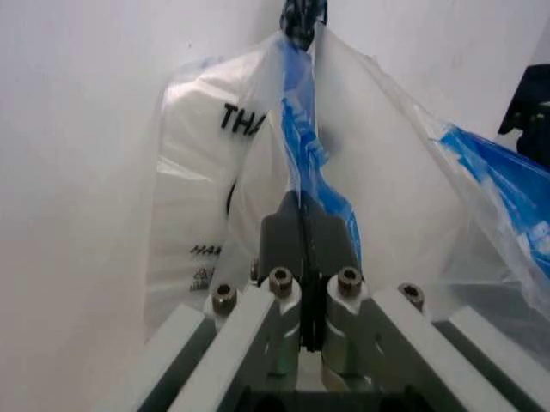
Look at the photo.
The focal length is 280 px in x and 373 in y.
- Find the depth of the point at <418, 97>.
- 487 millimetres
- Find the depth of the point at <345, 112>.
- 412 millimetres
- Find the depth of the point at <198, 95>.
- 338 millimetres
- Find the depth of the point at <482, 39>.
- 490 millimetres
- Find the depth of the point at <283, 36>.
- 347 millimetres
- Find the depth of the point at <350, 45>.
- 408 millimetres
